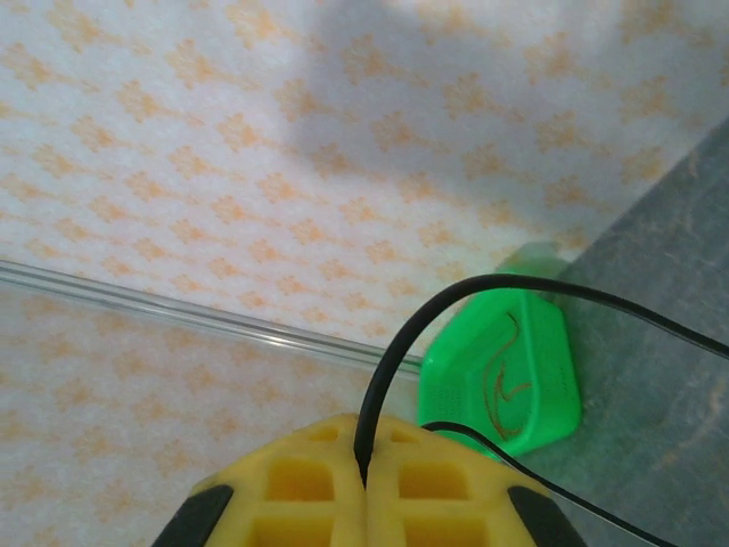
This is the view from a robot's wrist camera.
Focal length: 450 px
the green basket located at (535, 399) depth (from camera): 0.541 m.
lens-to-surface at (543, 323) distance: 0.623 m.
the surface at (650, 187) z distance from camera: 0.578 m.
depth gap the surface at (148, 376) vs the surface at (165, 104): 0.243 m.
